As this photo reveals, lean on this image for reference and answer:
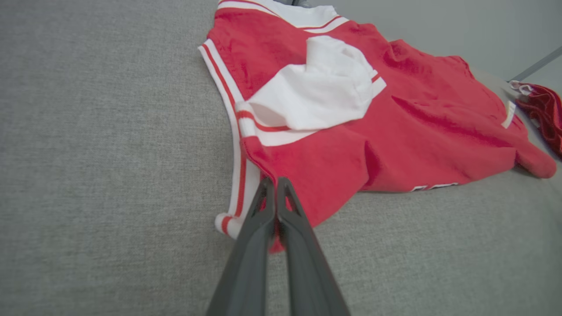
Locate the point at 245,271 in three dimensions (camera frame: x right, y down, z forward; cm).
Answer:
(-1.0, 2.9, 6.0)

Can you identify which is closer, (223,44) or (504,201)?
(223,44)

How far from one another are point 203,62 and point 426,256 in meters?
0.224

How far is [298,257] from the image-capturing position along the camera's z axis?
0.065m

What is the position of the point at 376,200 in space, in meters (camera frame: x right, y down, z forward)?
(0.070, 0.024, 0.158)

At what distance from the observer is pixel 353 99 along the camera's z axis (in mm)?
158

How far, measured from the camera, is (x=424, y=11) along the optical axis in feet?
1.951

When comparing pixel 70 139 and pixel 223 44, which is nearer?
pixel 70 139

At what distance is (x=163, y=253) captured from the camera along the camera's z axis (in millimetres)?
105

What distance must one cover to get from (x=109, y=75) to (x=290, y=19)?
0.185 m

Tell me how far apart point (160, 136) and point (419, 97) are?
9.74 inches

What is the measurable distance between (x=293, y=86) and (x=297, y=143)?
4.3 centimetres

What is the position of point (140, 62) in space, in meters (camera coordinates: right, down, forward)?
(-0.100, -0.075, 0.149)

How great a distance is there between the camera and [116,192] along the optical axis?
109 millimetres

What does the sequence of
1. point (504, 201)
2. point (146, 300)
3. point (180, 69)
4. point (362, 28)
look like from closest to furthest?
1. point (146, 300)
2. point (180, 69)
3. point (504, 201)
4. point (362, 28)

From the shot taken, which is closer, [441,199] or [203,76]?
[203,76]

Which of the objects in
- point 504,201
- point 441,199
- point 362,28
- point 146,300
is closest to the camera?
point 146,300

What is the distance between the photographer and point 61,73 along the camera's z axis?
0.420 ft

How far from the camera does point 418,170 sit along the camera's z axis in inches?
6.94

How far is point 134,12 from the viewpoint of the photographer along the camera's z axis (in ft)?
0.569

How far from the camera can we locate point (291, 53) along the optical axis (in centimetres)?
18.6

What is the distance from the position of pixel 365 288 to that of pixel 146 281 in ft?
0.397

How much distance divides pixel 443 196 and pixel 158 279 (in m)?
0.220
